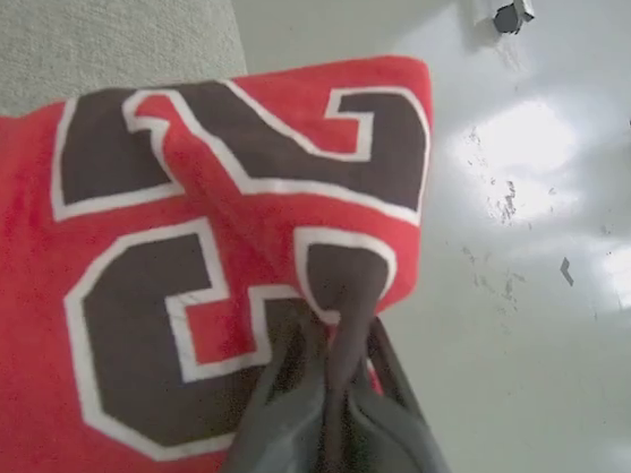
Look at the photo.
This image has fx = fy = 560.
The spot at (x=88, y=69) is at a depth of 20.8cm.
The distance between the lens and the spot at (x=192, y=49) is 25.7cm.
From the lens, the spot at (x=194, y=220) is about 12.6cm away.
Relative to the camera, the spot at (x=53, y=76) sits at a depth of 19.6cm.
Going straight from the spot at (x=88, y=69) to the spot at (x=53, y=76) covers 1.6cm.
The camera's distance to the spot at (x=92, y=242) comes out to 12.6cm.
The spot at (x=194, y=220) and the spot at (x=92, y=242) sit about 2.4cm from each other.
